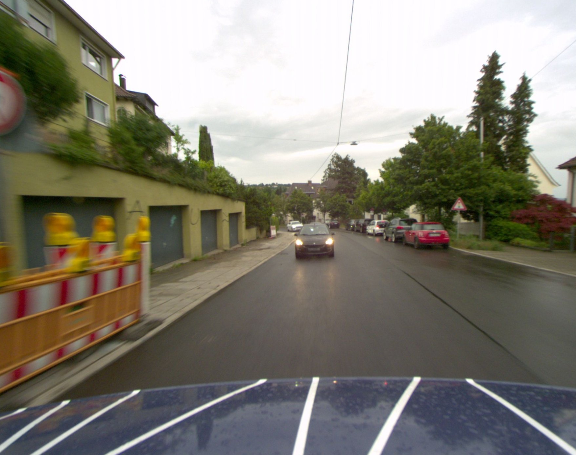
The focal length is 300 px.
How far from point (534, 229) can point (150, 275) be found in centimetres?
2344

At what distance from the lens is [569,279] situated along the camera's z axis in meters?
7.38

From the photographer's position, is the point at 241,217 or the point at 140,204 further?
the point at 241,217

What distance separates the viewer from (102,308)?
152 inches

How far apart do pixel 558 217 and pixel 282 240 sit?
18.8 m

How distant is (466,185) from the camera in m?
16.9

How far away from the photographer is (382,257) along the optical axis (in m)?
12.4

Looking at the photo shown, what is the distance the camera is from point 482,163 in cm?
1672

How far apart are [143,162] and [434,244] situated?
13061 millimetres

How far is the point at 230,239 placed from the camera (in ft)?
56.8

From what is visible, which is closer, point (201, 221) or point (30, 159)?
point (30, 159)

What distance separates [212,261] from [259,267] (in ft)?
8.45

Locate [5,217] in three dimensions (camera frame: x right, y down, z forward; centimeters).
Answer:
(-471, -17, 554)

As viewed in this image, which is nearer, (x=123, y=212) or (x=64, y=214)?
(x=64, y=214)

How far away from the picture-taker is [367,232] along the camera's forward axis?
30.2m

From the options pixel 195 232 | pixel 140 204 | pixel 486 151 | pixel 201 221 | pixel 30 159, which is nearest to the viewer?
pixel 30 159

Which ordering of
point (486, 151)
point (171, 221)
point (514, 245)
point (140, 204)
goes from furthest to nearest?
point (486, 151) > point (514, 245) > point (171, 221) > point (140, 204)

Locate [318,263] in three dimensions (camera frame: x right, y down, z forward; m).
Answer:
(1.28, 1.46, 11.93)

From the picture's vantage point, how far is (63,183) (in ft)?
21.7

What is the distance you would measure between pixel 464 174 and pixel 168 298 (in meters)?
17.0

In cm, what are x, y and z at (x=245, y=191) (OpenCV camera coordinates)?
(-307, -273, 2306)

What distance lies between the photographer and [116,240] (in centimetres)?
855

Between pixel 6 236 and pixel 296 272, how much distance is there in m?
6.72
